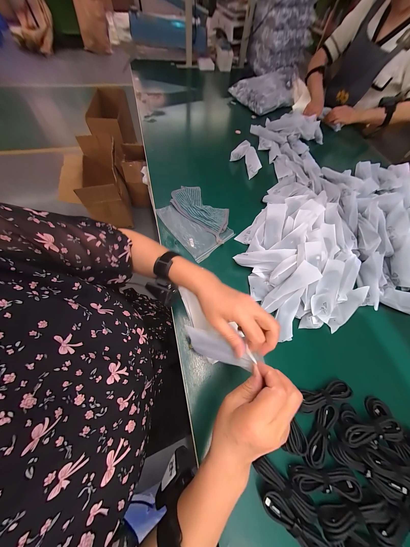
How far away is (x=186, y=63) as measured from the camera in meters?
1.082

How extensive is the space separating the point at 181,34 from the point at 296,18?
571 millimetres

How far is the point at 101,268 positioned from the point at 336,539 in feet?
1.714

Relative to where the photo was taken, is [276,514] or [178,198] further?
[178,198]

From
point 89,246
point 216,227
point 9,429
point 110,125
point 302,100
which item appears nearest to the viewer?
point 9,429

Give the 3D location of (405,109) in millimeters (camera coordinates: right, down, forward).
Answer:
(809, -662, 694)

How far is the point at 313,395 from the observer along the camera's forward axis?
13.08 inches

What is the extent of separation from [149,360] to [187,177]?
97.1 centimetres

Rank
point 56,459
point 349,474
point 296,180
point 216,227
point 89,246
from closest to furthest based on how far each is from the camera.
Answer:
point 56,459 < point 89,246 < point 349,474 < point 216,227 < point 296,180

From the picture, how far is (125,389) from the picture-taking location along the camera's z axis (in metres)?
0.210

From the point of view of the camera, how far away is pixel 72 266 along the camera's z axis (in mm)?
226

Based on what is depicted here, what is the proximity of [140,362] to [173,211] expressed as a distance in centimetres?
42.4

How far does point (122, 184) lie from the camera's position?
1.300 meters

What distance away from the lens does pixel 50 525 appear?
13.7 centimetres

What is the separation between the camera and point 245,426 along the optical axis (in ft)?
0.580

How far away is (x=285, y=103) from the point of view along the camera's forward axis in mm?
839

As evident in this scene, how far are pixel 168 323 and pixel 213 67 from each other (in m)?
1.463

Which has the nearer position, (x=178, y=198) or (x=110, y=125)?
(x=178, y=198)

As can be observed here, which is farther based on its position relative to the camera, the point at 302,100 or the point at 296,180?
the point at 302,100

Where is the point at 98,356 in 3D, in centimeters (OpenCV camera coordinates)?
(-12.1, 9.5, 19.5)

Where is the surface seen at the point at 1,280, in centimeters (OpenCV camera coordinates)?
(-17.7, 0.6, 14.9)

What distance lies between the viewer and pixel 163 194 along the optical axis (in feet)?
3.321

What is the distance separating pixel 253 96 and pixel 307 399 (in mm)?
1133
